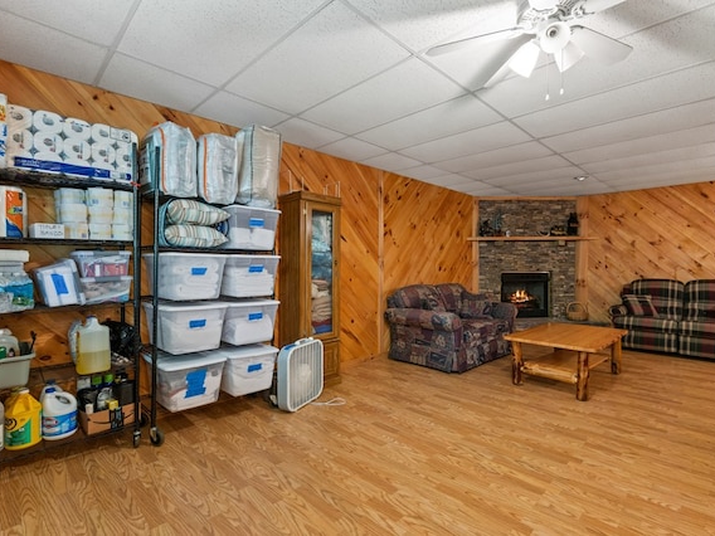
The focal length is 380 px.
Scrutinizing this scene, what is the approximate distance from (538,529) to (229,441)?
1.87m

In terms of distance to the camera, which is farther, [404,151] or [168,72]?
[404,151]

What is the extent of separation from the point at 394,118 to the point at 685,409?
11.0 feet

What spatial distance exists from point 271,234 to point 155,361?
1.22 m

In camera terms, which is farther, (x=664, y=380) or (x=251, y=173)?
(x=664, y=380)

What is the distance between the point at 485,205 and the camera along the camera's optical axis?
21.6ft

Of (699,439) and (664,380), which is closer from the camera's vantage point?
(699,439)

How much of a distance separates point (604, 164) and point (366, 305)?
10.6 feet

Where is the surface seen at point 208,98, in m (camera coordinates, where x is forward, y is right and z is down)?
(2.84, -1.09, -1.24)

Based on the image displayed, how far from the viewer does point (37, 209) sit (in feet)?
8.15

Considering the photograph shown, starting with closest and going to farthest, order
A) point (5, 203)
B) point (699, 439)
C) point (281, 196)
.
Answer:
point (5, 203)
point (699, 439)
point (281, 196)

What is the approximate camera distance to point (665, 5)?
1.73 metres

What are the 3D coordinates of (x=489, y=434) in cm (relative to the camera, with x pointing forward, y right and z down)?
(266, 92, 116)

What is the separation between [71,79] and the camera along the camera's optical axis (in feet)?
8.51

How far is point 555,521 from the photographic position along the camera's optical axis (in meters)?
1.77

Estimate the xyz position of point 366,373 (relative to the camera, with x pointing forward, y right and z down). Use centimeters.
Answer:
(415, 11, 114)

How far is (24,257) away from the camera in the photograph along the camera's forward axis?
84.9 inches

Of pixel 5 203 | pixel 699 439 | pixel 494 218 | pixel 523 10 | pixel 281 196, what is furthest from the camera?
pixel 494 218

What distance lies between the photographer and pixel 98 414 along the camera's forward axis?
2385 millimetres

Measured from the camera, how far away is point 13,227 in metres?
2.13

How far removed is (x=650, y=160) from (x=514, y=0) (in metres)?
3.57

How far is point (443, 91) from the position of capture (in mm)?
2625

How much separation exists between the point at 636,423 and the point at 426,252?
10.8ft
